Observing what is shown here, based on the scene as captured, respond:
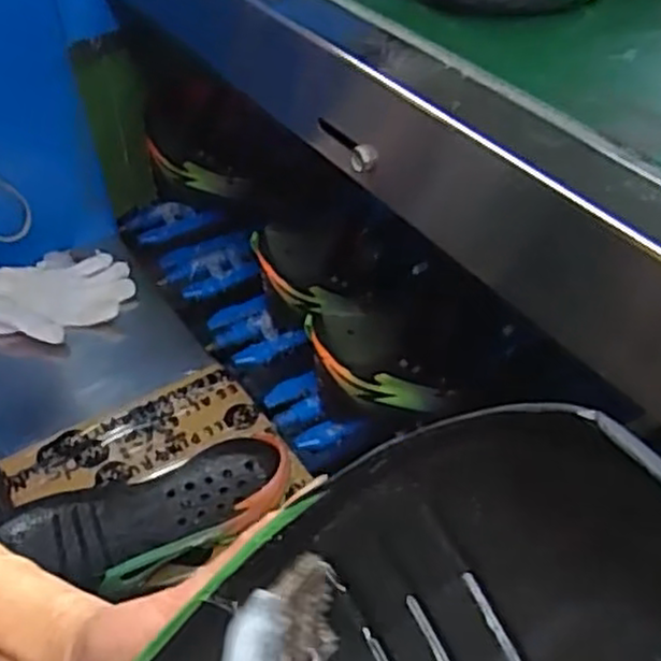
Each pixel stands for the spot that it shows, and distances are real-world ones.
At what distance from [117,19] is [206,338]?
0.354 m

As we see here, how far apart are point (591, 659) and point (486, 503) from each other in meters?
0.046

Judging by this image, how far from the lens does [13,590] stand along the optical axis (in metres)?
0.288

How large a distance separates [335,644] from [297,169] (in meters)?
0.837

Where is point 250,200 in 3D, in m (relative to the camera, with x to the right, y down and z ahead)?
(-0.109, -0.169, 1.040)

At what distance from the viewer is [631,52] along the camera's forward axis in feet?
1.496

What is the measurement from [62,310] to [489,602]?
745 millimetres

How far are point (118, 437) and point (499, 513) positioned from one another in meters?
0.596

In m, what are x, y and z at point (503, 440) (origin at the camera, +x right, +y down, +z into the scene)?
(0.044, 0.029, 0.204)

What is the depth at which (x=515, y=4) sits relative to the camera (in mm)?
489

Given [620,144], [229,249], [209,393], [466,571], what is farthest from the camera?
[229,249]

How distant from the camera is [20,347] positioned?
85.8 cm

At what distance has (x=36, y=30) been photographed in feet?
2.730

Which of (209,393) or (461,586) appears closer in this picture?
(461,586)

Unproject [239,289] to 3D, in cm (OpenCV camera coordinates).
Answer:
(-11.5, -4.8, 95.9)

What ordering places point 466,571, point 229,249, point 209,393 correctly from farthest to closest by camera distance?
point 229,249 → point 209,393 → point 466,571

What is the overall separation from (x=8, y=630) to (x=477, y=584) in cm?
18.0

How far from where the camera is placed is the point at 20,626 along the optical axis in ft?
0.905

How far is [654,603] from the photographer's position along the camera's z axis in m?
0.169

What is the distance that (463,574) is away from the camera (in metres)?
0.209

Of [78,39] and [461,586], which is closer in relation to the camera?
[461,586]

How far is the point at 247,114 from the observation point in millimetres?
971
